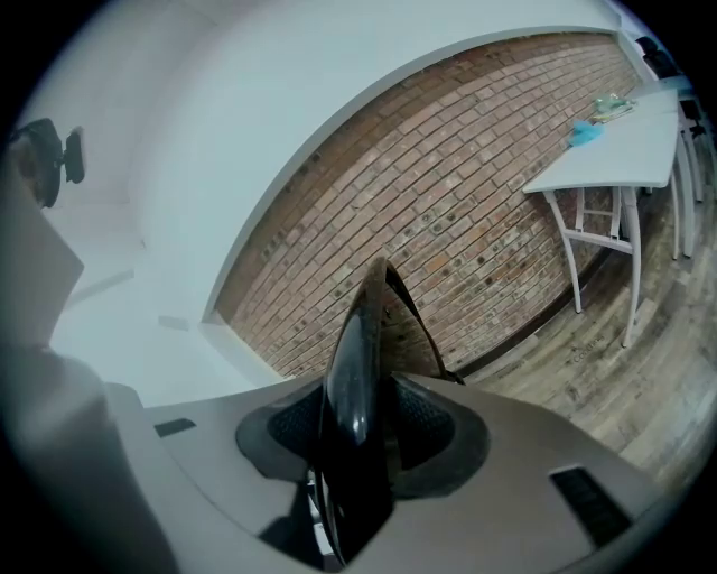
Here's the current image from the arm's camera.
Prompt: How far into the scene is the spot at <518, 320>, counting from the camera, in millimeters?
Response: 704 mm.

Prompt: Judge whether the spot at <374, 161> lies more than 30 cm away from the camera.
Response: Yep.

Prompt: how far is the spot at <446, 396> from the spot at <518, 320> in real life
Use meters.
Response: 1.023 m.

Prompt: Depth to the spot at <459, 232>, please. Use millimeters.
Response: 623 mm.

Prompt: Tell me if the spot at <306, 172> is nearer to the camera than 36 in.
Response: Yep.

